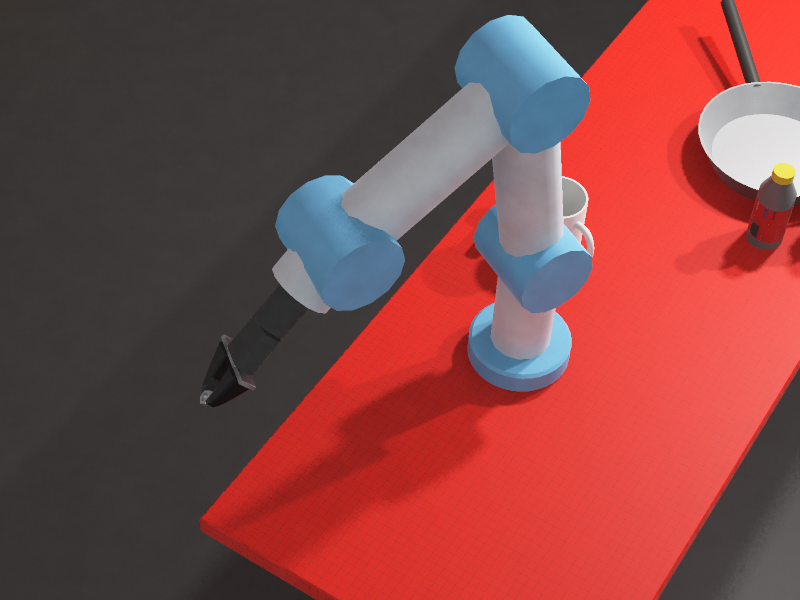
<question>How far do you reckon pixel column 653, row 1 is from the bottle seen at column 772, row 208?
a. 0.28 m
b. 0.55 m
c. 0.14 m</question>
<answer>b</answer>
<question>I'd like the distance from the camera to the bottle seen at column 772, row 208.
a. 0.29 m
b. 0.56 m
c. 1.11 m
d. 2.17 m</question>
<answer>d</answer>
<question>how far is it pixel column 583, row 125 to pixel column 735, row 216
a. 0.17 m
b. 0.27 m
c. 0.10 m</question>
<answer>b</answer>
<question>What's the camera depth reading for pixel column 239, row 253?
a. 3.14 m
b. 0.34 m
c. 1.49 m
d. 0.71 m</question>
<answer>a</answer>
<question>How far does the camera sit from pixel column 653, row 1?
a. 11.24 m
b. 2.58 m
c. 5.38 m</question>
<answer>b</answer>
